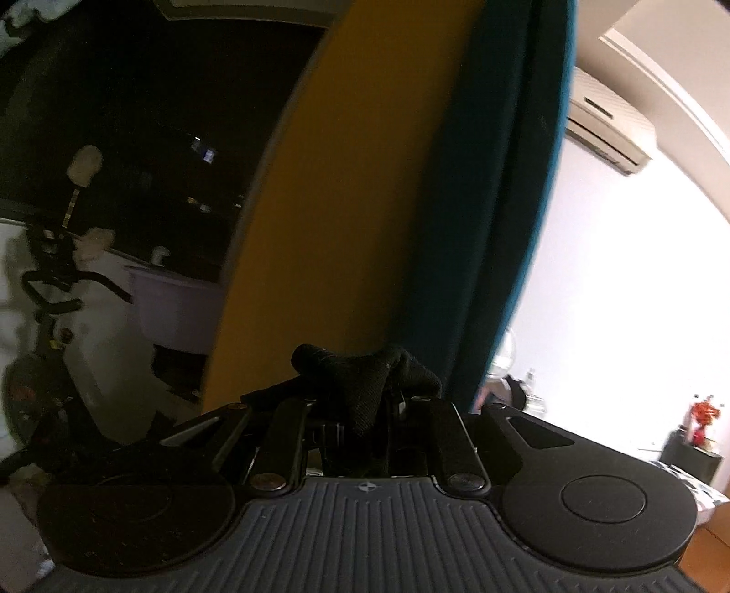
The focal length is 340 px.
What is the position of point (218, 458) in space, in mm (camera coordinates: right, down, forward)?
(-33, 35, 65)

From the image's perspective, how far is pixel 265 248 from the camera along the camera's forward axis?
49.4cm

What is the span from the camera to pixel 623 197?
1166 mm

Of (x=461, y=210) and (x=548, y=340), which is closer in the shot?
(x=461, y=210)

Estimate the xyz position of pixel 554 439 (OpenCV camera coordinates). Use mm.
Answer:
(47, 35, 72)

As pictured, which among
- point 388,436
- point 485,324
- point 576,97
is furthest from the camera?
point 576,97

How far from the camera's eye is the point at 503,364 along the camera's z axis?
1.041m

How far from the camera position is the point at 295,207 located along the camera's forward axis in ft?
1.612

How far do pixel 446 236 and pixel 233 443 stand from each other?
41.2 cm

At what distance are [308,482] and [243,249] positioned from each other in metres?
0.484

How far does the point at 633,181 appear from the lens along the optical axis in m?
1.162

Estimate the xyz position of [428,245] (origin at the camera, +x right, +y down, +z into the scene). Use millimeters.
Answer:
(82, -76, 454)

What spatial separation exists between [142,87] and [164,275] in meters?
1.366

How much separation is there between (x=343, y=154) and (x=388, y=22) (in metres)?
0.303

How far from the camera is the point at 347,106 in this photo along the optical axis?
484mm

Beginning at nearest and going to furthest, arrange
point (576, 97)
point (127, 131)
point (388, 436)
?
point (388, 436)
point (576, 97)
point (127, 131)

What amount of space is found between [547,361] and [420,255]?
0.999 meters

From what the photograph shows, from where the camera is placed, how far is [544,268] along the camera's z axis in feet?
3.844

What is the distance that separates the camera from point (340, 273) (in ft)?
1.615

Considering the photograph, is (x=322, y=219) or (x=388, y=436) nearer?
(x=388, y=436)

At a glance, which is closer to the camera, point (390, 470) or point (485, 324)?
point (390, 470)

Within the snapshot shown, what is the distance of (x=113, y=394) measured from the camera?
3.205 ft

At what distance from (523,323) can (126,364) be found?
1.459m
